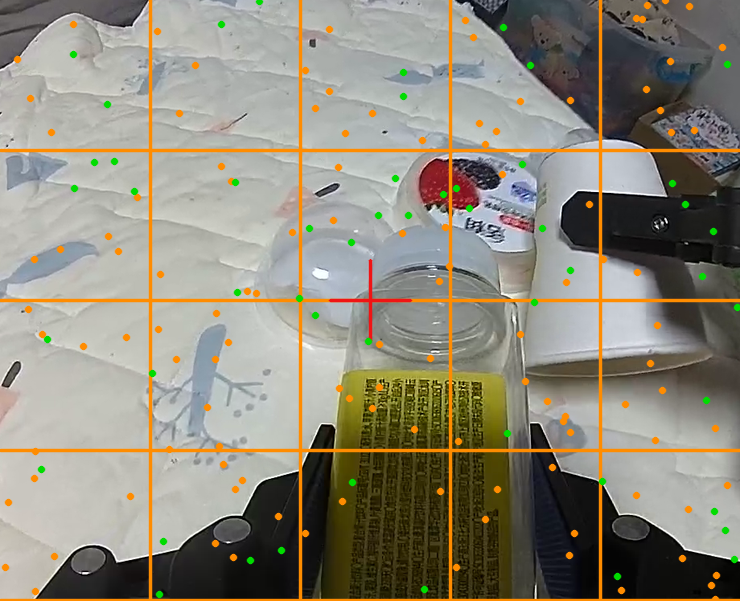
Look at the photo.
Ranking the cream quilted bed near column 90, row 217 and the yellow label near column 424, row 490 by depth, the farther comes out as the cream quilted bed.
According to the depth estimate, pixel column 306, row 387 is 189 millimetres from the camera.
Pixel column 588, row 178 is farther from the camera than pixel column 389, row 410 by 71 millimetres.
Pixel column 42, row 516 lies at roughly 144 millimetres from the camera.
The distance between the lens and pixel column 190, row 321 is 201 millimetres.
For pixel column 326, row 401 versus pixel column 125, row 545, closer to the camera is pixel column 125, row 545.
